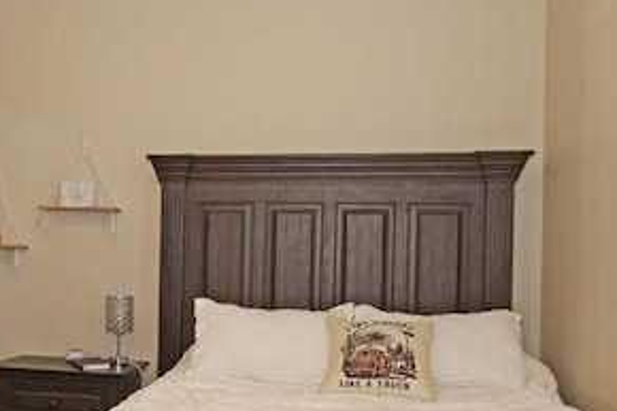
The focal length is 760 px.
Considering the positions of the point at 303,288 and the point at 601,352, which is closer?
the point at 601,352

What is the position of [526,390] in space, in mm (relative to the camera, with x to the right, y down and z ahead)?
(777, 678, 2930)

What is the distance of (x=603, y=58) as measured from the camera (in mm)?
2882

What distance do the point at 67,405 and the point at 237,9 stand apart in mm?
2112

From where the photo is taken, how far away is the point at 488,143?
377 cm

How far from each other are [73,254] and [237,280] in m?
0.92

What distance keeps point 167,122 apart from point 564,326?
2.06 meters

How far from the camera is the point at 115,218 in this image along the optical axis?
3843mm

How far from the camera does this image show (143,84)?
3880 mm

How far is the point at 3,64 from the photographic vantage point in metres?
3.95

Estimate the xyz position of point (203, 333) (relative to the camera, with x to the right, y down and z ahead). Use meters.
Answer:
(-0.46, 0.55, 3.22)

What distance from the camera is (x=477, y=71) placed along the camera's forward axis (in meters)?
3.78

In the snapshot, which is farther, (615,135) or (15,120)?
(15,120)

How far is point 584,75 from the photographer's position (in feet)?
10.2

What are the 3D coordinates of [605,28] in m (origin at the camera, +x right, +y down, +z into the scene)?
(1.00, -0.61, 2.86)

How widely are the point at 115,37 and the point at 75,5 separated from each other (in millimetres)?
292

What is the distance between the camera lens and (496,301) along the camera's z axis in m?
3.59

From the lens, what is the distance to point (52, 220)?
388cm

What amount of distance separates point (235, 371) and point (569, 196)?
152cm

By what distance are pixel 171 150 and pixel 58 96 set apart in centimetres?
69

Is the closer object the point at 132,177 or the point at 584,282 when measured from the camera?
the point at 584,282
